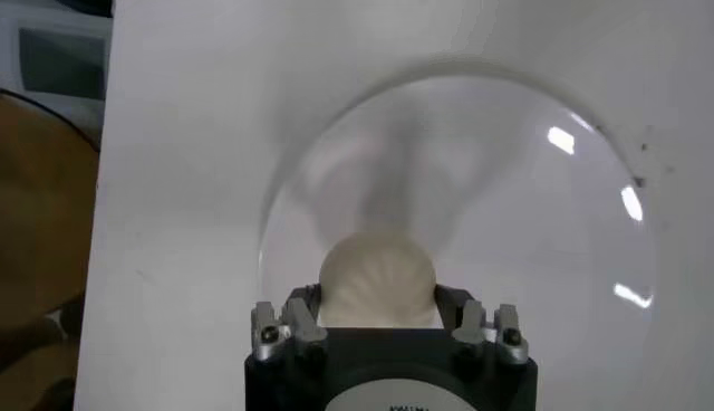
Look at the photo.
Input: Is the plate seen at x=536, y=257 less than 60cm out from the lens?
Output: yes
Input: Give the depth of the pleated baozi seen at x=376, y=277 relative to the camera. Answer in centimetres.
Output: ~23cm
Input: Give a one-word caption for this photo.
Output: Bun
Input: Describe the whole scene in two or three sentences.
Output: A black gripper with metal fittings holds a pale, round, pleated bun between its fingers. Below it is a large, shiny white plate on a white table, with shadows and bright reflections on its surface. Past the table's left edge, a brown floor and a dark cable are visible.
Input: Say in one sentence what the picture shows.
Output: The picture shows a black gripper holding a pale pleated bun over a glossy white plate on a white table.
